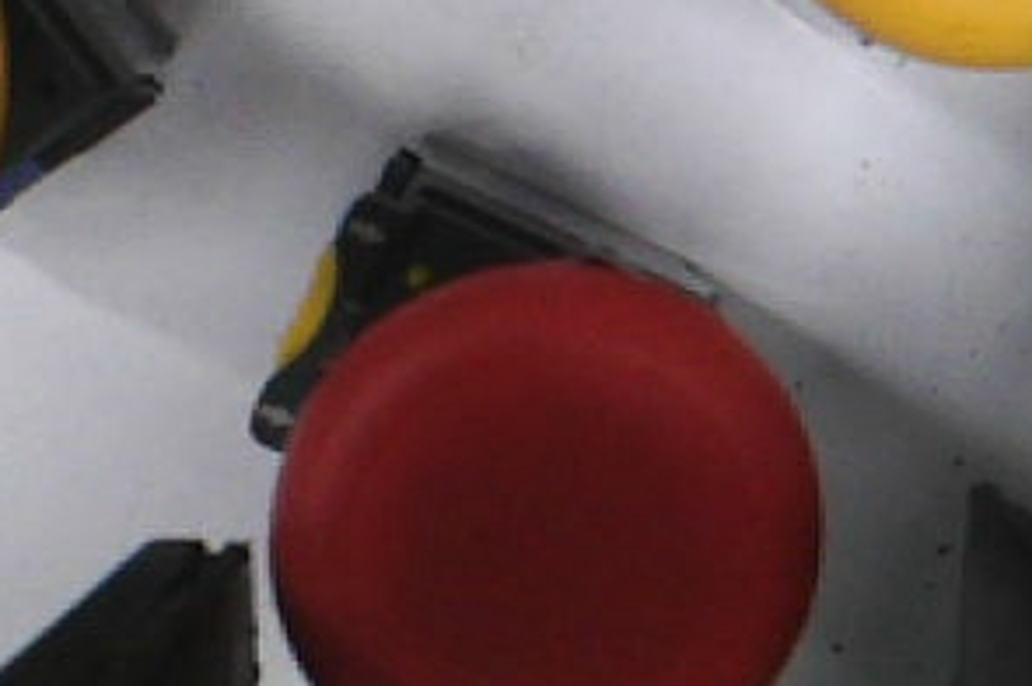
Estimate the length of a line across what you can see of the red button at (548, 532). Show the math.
Actual span ≈ 3.8 cm
Endpoints: (274, 532), (820, 532)
Span in the image = 820 − 274 = 546 px
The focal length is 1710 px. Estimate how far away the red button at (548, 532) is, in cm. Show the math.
Distance from the camera = focal length × actual span / span in the image = 1710 × 3.8 / 546 = 11.9 cm
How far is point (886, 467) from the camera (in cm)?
20.0
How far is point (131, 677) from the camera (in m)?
0.096
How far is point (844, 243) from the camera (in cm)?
19.5
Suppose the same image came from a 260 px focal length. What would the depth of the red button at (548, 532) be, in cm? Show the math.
Distance from the camera = focal length × actual span / span in the image = 260 × 3.8 / 546 = 1.8 cm
